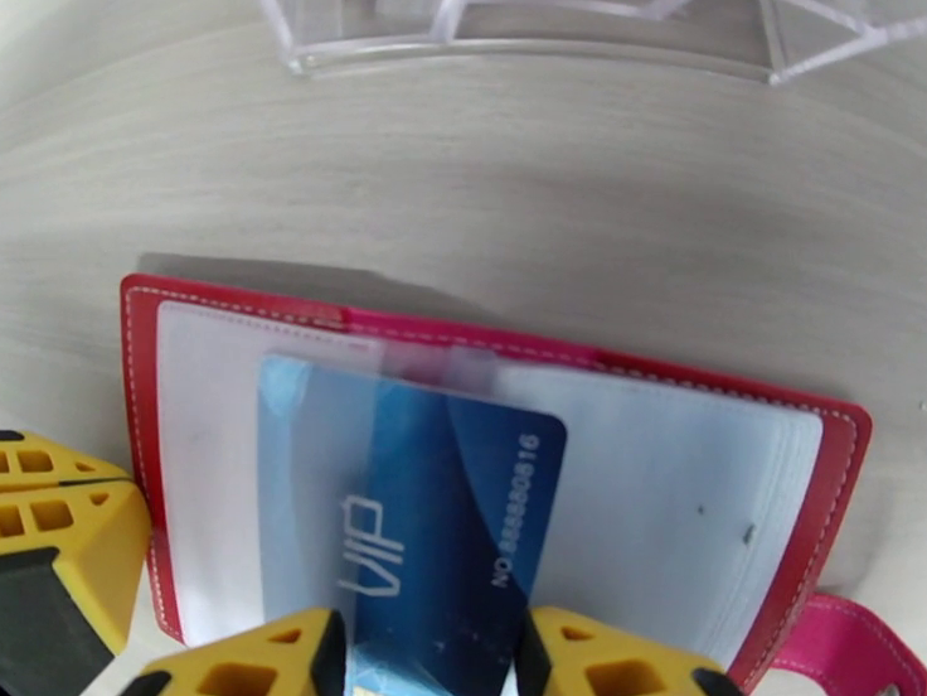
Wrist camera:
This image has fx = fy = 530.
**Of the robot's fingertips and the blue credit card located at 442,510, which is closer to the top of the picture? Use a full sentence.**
The blue credit card located at 442,510 is nearer the top of the picture than the robot's fingertips.

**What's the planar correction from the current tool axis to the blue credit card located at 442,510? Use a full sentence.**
It's 2 millimeters to the left and 24 millimeters up in the gripper's frame.

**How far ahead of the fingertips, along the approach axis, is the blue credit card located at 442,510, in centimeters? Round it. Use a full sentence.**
The approach depth from the fingertips to the blue credit card located at 442,510 is about 1 centimeter.

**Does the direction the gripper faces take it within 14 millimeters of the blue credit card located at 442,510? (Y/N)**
N.

